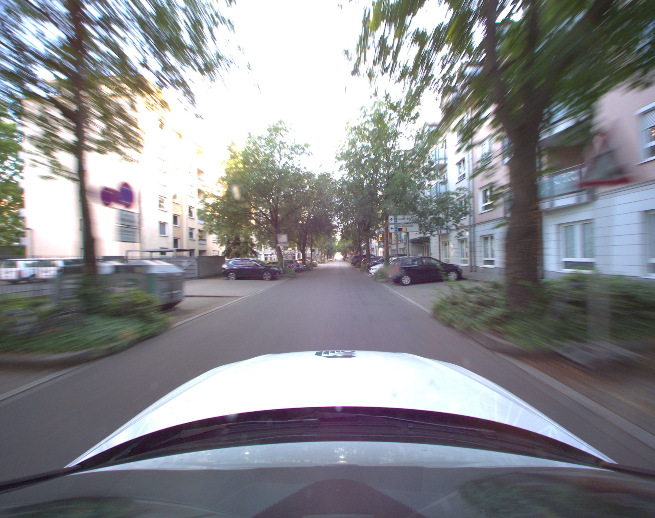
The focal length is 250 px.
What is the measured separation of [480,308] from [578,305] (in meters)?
1.47

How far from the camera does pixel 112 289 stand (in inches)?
222

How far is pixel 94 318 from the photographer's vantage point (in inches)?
191

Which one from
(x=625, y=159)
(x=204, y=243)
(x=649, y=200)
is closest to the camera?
(x=625, y=159)

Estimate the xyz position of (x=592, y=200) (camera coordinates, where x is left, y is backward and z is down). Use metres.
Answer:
(-9.35, -8.80, -2.01)

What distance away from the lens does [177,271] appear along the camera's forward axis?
27.0 feet

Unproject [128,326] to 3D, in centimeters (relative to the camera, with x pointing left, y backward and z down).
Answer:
(408, -492, 136)

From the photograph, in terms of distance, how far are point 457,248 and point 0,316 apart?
854 inches

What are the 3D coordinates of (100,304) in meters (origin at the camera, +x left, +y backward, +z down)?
(4.79, -5.06, 0.95)

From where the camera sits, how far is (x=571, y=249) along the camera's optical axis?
9.89 m

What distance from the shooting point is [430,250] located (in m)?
24.4

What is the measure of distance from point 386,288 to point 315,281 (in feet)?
19.0

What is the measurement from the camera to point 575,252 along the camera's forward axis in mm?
9786

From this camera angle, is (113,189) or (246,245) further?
(246,245)

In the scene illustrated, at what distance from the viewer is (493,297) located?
495 centimetres

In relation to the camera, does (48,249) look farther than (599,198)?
Yes

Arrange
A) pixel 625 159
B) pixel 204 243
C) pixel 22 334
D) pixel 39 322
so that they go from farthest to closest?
pixel 204 243 → pixel 39 322 → pixel 22 334 → pixel 625 159

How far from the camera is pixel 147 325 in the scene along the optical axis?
522 centimetres

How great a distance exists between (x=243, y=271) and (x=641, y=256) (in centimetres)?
1962

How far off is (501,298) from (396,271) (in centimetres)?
874

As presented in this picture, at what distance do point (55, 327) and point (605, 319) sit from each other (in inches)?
369

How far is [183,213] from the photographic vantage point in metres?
30.6

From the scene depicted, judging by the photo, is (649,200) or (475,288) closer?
(475,288)
